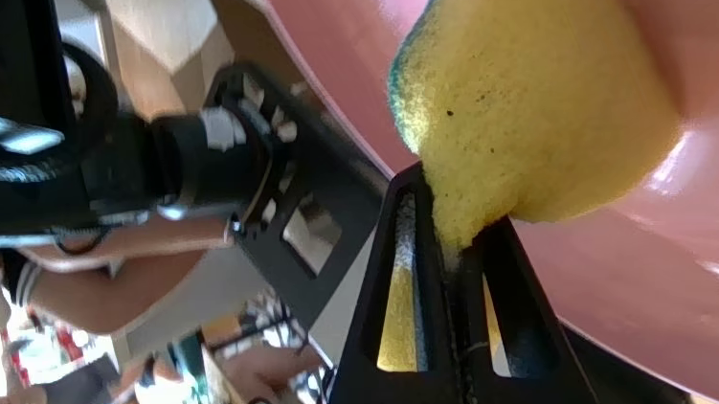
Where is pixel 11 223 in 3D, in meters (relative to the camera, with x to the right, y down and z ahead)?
(-0.215, 0.013, 0.385)

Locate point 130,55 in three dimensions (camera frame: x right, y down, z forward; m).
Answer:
(-1.022, -0.657, 2.794)

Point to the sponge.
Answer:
[524,74]

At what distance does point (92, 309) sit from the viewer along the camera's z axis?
128.5cm

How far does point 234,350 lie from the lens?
2198mm

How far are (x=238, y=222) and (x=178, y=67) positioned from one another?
6.499 ft

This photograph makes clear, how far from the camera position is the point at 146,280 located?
135.4cm

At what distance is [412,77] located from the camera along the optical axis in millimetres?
121

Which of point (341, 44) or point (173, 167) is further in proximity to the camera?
point (173, 167)

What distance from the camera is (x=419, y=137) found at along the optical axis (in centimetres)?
12.0

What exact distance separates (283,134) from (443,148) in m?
0.419

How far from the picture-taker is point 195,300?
1621 mm

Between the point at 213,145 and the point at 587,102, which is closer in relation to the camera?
the point at 587,102

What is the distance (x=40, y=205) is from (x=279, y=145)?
188mm

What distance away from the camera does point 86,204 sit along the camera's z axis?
0.421 m

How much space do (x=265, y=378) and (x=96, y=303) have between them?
923 millimetres

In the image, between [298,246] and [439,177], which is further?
[298,246]

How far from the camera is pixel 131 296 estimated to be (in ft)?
4.364
